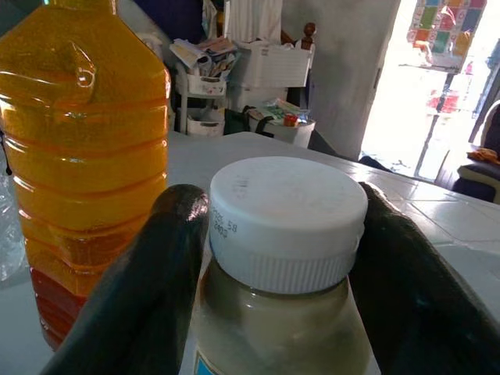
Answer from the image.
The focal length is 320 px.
Of the jar and the orange bottle, the one with the larger depth is the orange bottle.
The z-distance from the camera to the white cap is 6.4cm.
The width of the white cap is 3.4cm.
